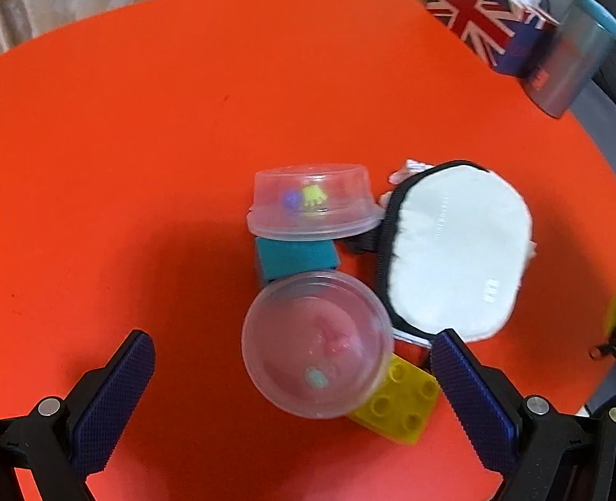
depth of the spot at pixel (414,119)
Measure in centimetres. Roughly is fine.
24 cm
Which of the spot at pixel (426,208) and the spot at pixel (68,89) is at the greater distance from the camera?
the spot at pixel (68,89)
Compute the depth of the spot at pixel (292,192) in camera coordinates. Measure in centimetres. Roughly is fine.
14 cm
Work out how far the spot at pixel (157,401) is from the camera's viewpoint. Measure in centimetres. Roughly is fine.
13 cm
